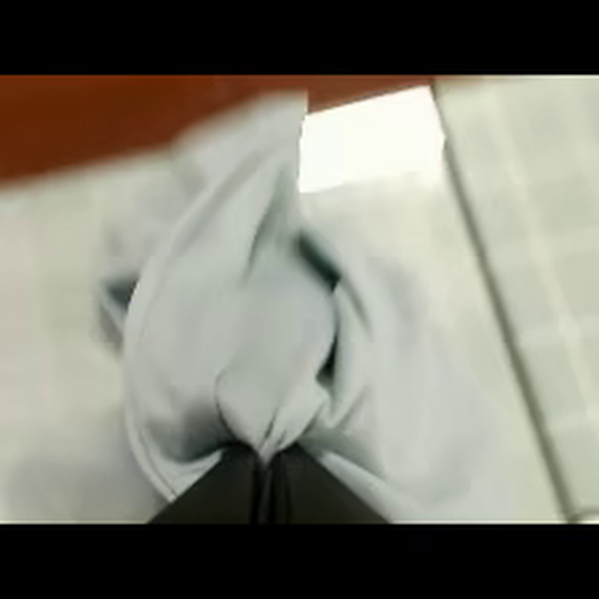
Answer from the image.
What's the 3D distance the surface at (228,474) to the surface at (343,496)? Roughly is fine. ~31 mm.
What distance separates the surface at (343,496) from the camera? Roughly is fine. ~146 mm.
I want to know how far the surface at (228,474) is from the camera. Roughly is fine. ~160 mm.
